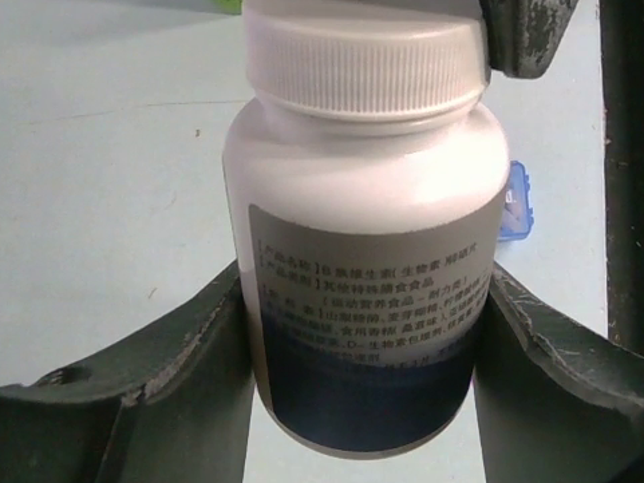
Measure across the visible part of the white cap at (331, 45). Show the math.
Real size ~ 3.4 cm
Edge pixels: (246, 52), (484, 35)
Apparent size = sqrt((484 - 246)**2 + (52 - 35)**2) = 239 px
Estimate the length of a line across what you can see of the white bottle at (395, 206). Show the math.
Real size ~ 4.5 cm
Edge pixels: (233, 228), (504, 192)
Apparent size = sqrt((504 - 233)**2 + (228 - 192)**2) = 273 px
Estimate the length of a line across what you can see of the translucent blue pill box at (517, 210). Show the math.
Real size ~ 3.8 cm
Edge pixels: (514, 240), (523, 167)
Apparent size = sqrt((523 - 514)**2 + (240 - 167)**2) = 74 px
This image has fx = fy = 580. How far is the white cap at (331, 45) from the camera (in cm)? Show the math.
Depth = focal length * real size / apparent size = 580 * 3.4 / 239 = 8.3 cm
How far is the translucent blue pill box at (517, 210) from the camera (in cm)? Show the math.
Depth = focal length * real size / apparent size = 580 * 3.8 / 74 = 29.8 cm
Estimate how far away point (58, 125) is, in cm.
36.8
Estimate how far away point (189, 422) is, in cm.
8.4
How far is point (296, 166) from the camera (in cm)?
8.5
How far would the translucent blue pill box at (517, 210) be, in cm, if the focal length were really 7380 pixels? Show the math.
Depth = focal length * real size / apparent size = 7380 * 3.8 / 74 = 379.0 cm
